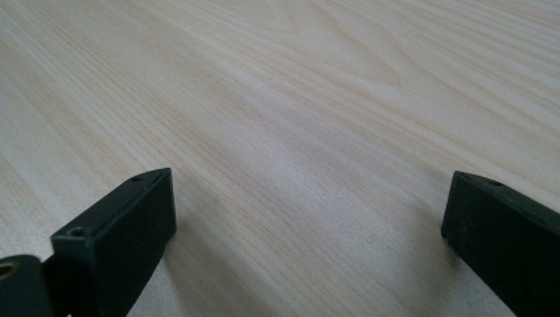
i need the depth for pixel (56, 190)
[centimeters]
I'd estimate 10.6 cm.
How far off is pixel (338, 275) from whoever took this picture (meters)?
Maybe 0.092 m.
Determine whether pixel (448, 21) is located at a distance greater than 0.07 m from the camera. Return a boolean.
True
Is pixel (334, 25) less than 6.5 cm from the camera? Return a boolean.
False
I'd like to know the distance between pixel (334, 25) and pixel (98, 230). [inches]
Straight line: 5.5 in.
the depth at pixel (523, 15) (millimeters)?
That's 150 mm.
